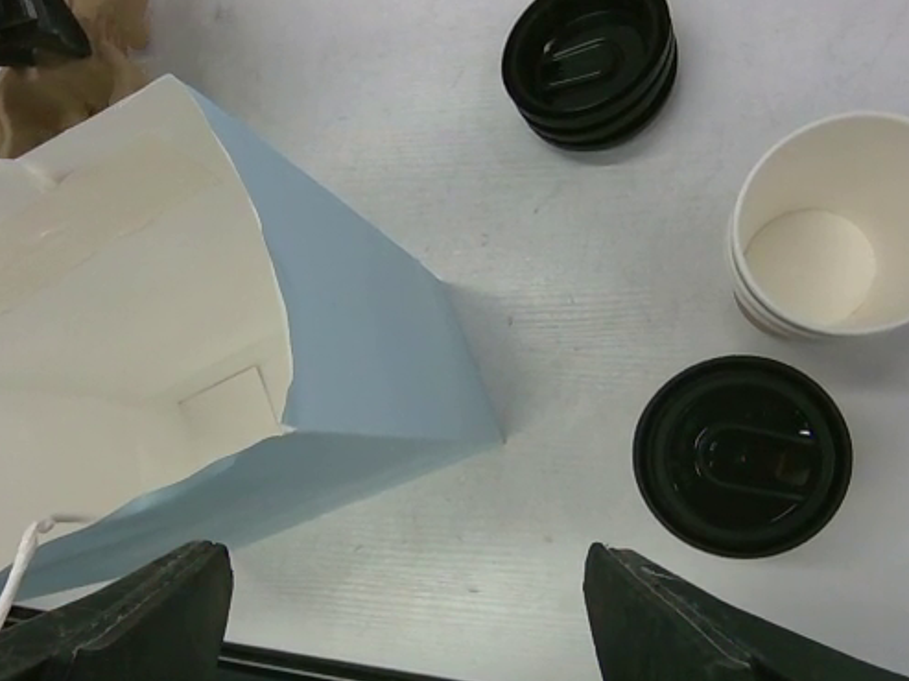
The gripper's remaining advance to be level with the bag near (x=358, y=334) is one hundred two millimetres.
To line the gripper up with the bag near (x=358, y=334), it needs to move fourteen millimetres to the left.
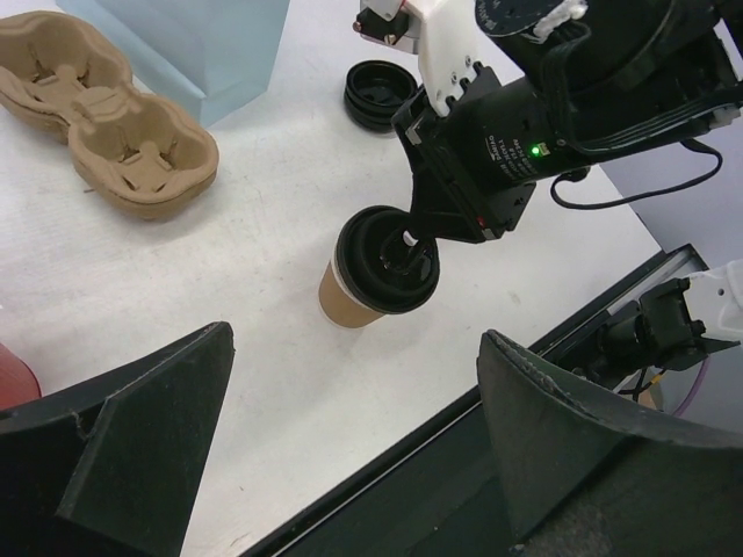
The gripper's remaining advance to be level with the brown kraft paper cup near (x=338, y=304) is one hundred sixty-six millimetres.
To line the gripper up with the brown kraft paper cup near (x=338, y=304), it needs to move twenty-five millimetres to the left.
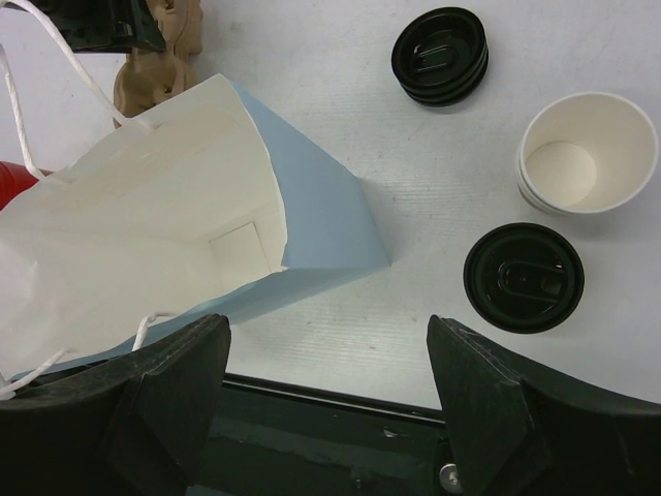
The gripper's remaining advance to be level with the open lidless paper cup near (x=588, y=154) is two hundred sixteen millimetres.
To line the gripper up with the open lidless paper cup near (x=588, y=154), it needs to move two hundred thirty-seven millimetres to the right.
